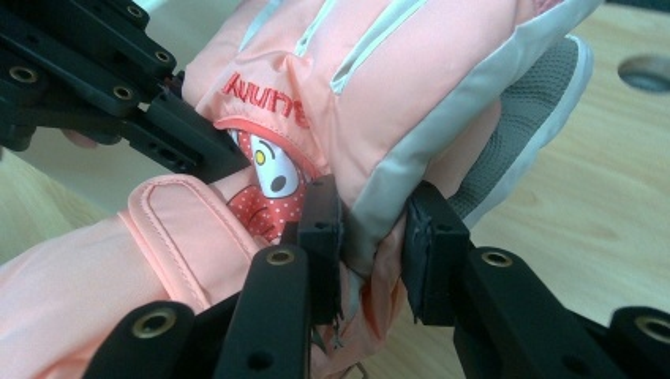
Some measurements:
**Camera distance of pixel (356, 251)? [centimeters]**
About 9.7 centimeters.

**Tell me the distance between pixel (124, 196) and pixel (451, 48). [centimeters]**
About 26.3 centimeters.

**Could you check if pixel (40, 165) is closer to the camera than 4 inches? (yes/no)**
No.

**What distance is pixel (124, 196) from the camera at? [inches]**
About 10.2 inches.

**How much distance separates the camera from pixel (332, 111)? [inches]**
About 3.7 inches.

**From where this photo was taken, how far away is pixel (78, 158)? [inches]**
About 8.8 inches.

